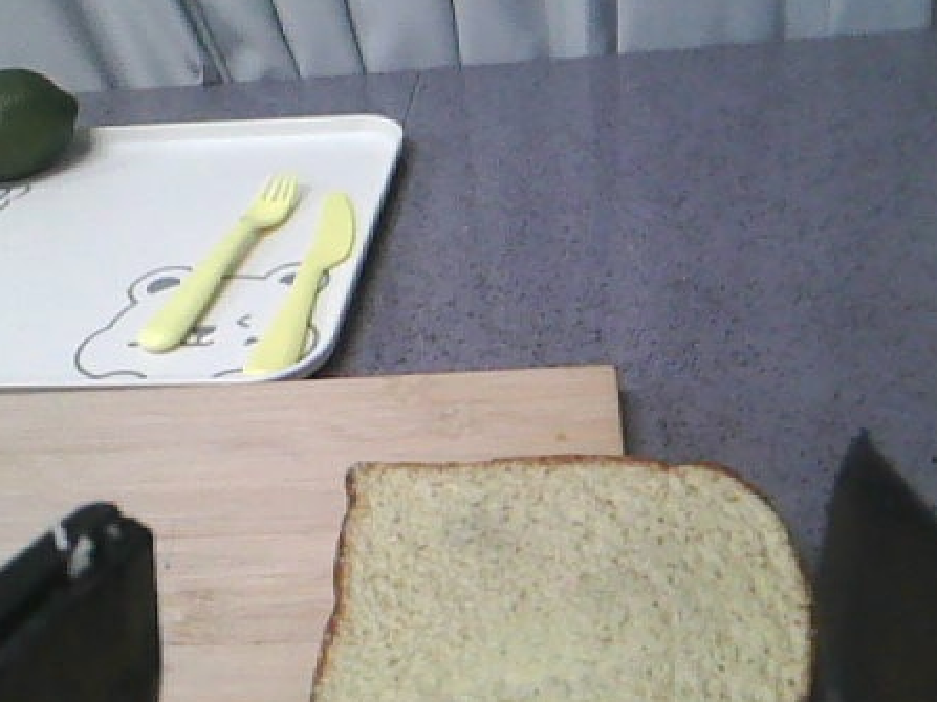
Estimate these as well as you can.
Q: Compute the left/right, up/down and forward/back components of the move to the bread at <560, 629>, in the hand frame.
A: right 1.0 inches, then down 5.0 inches, then forward 5.8 inches
